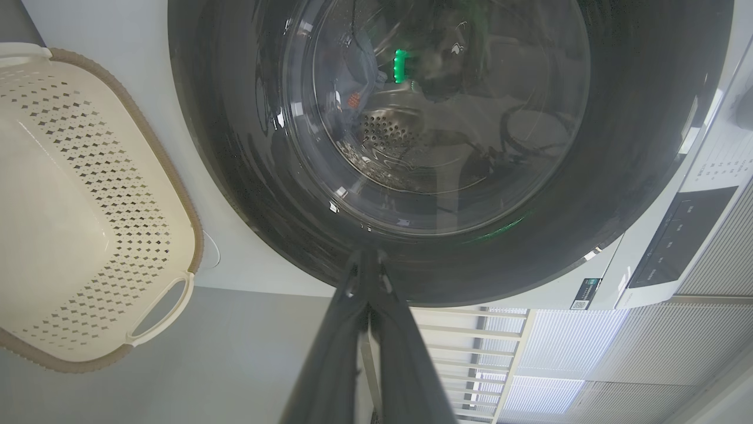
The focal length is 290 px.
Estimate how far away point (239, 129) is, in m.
0.285
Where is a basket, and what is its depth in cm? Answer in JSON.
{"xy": [100, 230], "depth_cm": 40.1}
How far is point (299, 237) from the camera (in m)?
0.342
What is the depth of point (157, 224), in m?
0.401
